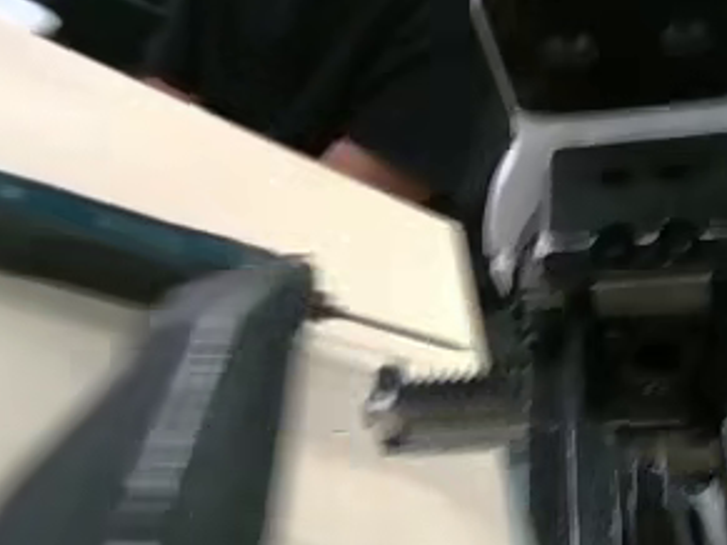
**The electric screwdriver seen at (88, 238): less than 70 centimetres from camera?**
yes

**In this picture, how far from the camera is the surface at (405, 408)? (in centimetres) Leave out the unit.**
18.4

**Which is closer to the camera if you compare the surface at (193, 416) and the surface at (543, 261)?**
surface at (193, 416)

**nearer the camera? the surface at (51, 323) or the surface at (690, 46)**
surface at (690, 46)

**Determine the distance from the electric screwdriver seen at (88, 238) to the surface at (543, 261). (in centimetres) Leave out the unit.**
31.5

**Estimate the true distance between the surface at (256, 488) and the surface at (153, 501). (in centimetres) Leave out the unit.**
1.8

